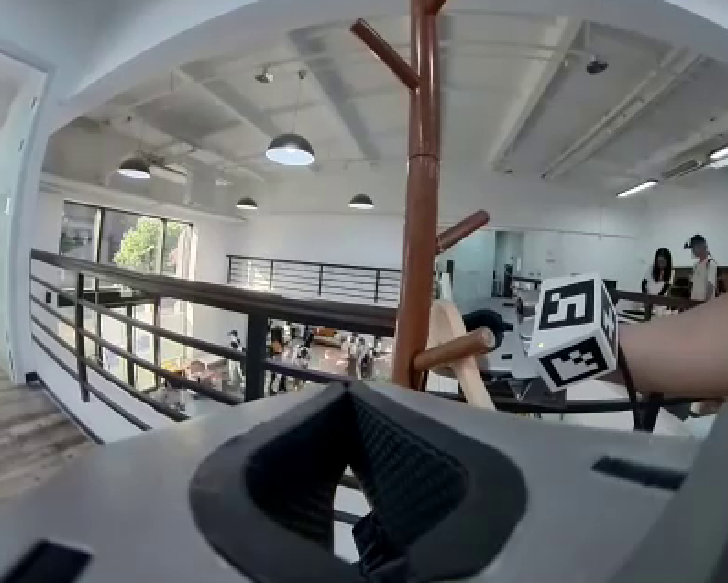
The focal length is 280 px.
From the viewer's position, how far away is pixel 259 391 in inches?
36.32

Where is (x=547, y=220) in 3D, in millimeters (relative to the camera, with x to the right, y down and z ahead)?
(3944, -1387, 5255)

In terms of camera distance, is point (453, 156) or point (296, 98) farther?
point (453, 156)

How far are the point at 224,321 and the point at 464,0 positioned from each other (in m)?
7.062

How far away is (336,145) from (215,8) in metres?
4.687

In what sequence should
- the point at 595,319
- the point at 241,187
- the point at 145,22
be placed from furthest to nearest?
the point at 241,187
the point at 145,22
the point at 595,319

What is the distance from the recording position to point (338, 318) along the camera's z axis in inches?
32.09

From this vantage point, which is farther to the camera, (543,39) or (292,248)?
(292,248)

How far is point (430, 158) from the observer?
0.247m

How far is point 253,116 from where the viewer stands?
12.339ft

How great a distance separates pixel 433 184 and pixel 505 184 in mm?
6208

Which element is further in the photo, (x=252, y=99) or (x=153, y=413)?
(x=252, y=99)

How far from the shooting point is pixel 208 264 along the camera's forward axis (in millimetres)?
6851

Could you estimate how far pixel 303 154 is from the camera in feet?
8.370

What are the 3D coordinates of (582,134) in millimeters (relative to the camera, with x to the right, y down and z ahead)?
(3822, -2517, 3626)

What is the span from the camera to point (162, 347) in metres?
6.156

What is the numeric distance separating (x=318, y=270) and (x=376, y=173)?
2.607 meters

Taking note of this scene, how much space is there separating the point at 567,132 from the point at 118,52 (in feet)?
19.190

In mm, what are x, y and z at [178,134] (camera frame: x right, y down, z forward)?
(-3438, -2822, 3959)

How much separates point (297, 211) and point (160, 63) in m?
5.210

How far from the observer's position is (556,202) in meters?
5.128

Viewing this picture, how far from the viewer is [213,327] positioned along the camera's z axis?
252.94 inches

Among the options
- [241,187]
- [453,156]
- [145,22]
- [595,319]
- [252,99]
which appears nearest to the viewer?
[595,319]
